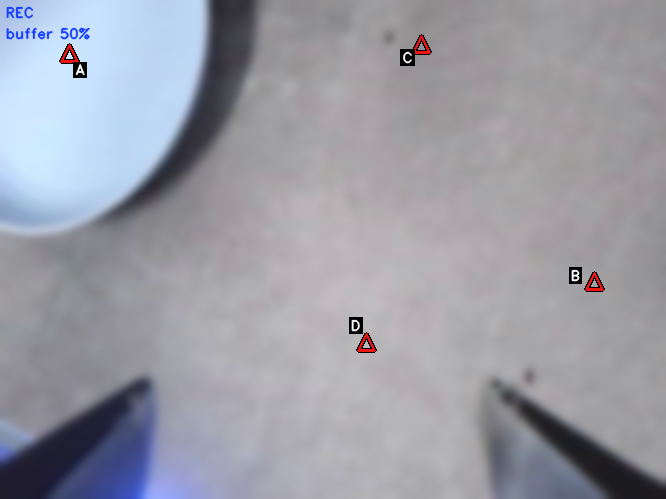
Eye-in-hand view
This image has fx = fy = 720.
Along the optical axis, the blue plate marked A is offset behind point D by 88 millimeters.
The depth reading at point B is 290 millimeters.
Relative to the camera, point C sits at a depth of 331 millimeters.
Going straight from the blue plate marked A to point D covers 242 millimeters.
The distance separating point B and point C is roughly 131 millimeters.
